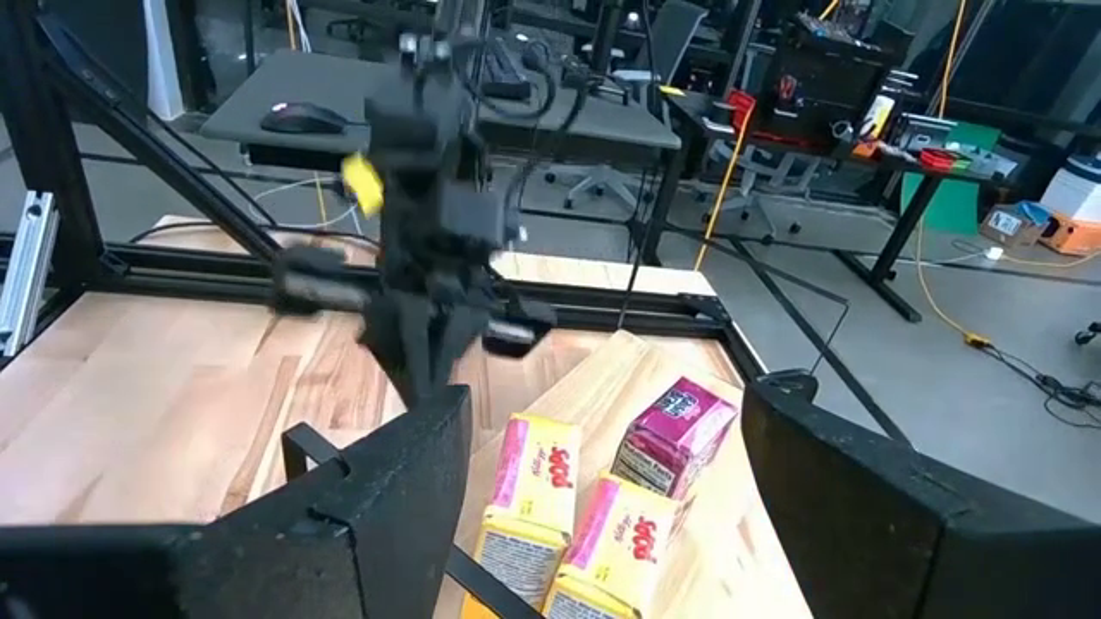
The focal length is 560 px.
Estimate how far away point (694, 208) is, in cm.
370.1
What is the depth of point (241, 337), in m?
0.558
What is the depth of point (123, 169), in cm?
241.5
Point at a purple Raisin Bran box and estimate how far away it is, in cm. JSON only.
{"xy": [671, 444], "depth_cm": 30.3}
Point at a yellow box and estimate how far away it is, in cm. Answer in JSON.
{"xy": [525, 535], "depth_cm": 24.7}
